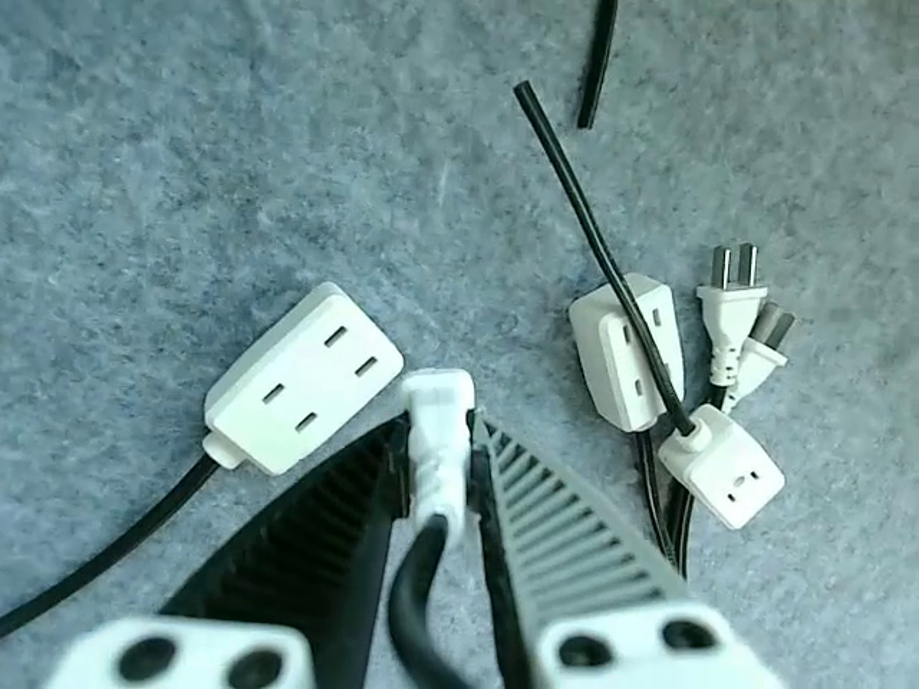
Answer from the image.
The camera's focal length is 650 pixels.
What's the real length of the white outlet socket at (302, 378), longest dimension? I'd guess 0.059 m.
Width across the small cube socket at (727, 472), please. Probably around 0.030 m.
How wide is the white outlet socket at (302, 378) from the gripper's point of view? I'd put it at 0.034 m.
